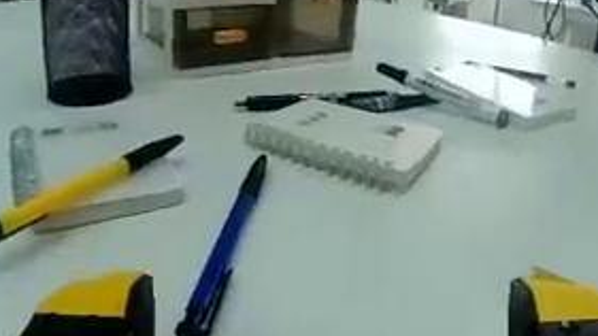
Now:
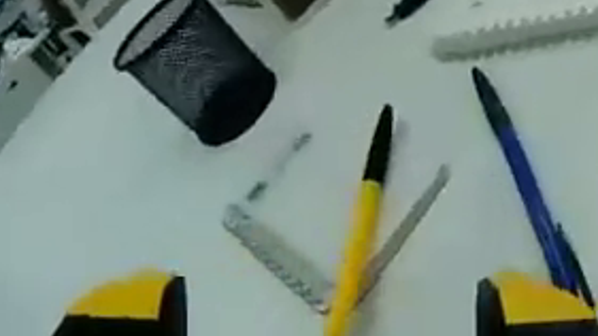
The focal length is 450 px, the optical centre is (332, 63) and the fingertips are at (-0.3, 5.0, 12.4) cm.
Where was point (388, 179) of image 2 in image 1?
[143, 171]
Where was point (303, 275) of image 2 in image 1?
[26, 184]
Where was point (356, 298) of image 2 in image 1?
[43, 214]
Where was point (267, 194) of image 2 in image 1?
[55, 136]
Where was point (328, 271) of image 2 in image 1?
[43, 190]
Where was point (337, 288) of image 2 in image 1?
[35, 200]
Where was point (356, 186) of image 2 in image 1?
[116, 165]
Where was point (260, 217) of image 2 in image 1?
[37, 144]
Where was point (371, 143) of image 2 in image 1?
[149, 144]
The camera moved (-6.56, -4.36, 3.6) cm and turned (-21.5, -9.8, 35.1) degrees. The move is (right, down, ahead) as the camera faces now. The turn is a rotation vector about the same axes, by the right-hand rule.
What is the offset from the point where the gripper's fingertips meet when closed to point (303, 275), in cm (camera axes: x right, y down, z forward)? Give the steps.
Match in image 1: (26, 184)
Lens distortion: too large to triangulate
Depth ~ 19.5 cm
Right of the camera ~ -1.4 cm
Down from the camera ~ 10.0 cm
From the fingertips = (right, down, depth) - fingertips = (-1.4, 10.0, 19.5) - (-0.3, 5.0, 12.4) = (-1.1, 5.0, 7.1) cm
Would closing now pinch that exact spot? no
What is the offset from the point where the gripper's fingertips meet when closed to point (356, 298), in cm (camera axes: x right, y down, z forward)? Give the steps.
Match in image 1: (43, 214)
Lens distortion: too large to triangulate
Depth ~ 16.8 cm
Right of the camera ~ 1.0 cm
Down from the camera ~ 9.8 cm
From the fingertips = (right, down, depth) - fingertips = (1.0, 9.8, 16.8) - (-0.3, 5.0, 12.4) = (1.3, 4.8, 4.4) cm
Would closing now pinch that exact spot? no
